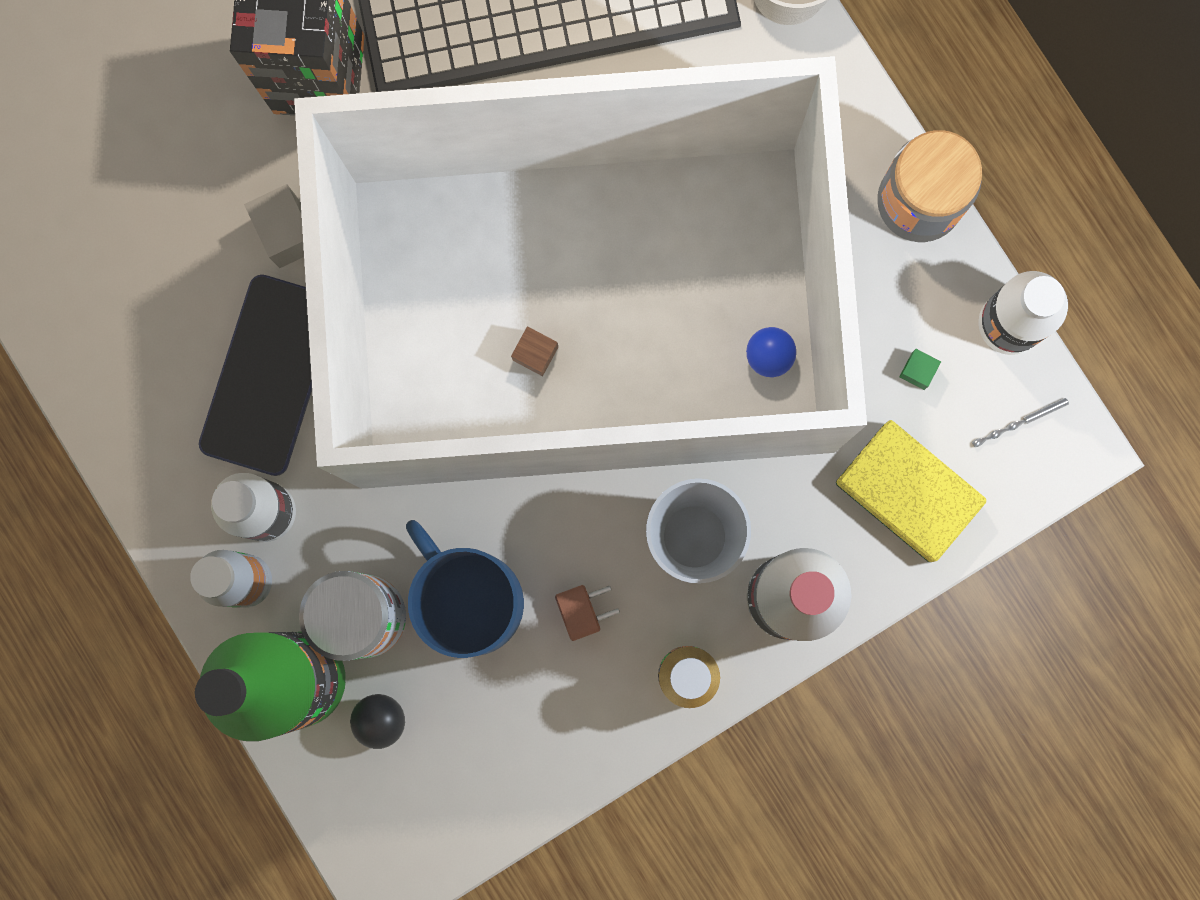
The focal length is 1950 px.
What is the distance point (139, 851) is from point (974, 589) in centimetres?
97.5

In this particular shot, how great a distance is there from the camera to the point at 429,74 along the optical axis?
1.581m

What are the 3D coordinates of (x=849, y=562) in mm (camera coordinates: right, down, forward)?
(199, 90, 1554)

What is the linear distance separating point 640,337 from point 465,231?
166 mm

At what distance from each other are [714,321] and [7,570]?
101.6 cm

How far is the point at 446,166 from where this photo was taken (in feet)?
5.092

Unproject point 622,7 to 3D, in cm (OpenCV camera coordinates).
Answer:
(1.8, -35.8, 158.0)

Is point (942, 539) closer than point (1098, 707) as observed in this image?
Yes

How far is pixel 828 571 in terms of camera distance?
1.384 m

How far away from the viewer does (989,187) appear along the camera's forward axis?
7.286 feet

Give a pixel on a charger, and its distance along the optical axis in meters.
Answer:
[581, 611], 1.534 meters

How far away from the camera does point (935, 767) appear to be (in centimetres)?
216.4

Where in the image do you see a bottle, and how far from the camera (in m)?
[689,676], 1.452 m

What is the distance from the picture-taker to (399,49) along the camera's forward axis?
5.185 ft

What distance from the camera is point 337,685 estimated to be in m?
1.510

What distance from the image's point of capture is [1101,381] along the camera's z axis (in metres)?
2.199

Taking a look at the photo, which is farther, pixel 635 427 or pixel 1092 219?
pixel 1092 219

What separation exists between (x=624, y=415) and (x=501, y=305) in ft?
0.438

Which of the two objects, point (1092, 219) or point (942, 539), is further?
point (1092, 219)
